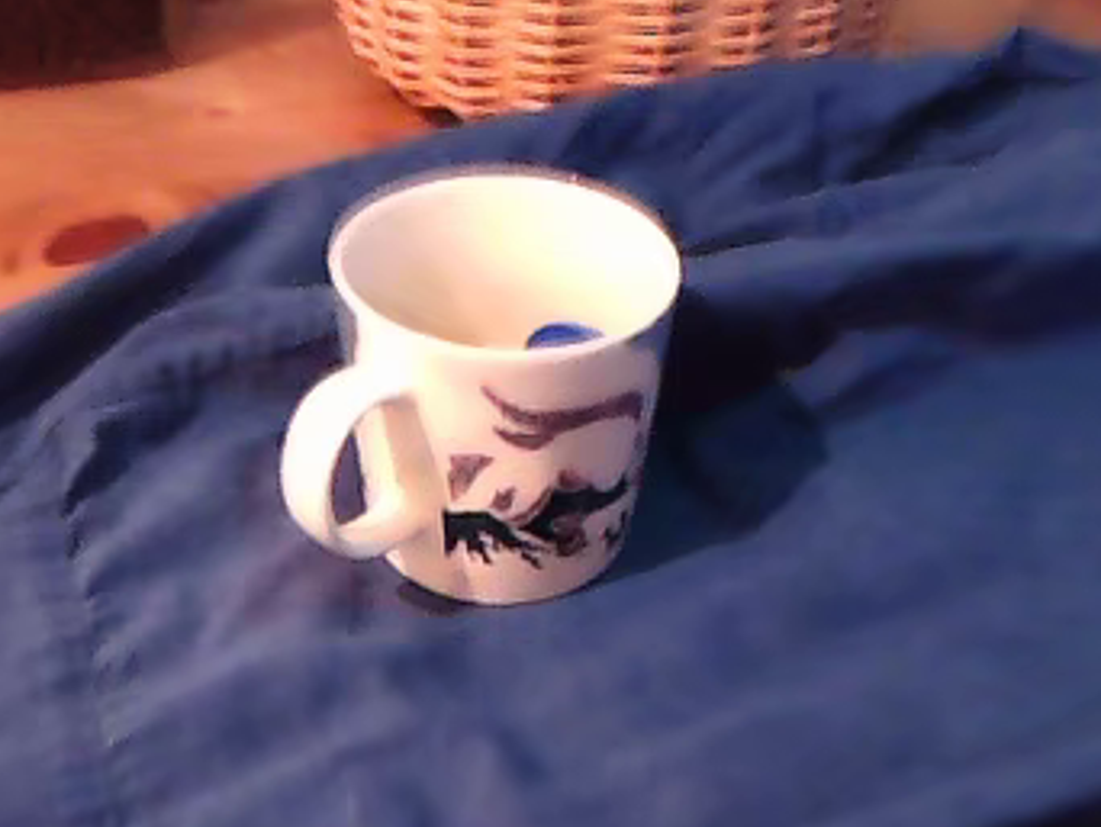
Does the white ceramic coffee cup at (x=503, y=384) surpass 7 inches in width?
no
How long do you think the white ceramic coffee cup at (x=503, y=384) is (inches)? Round it. Tell me briefly.
Looks like 4 inches.
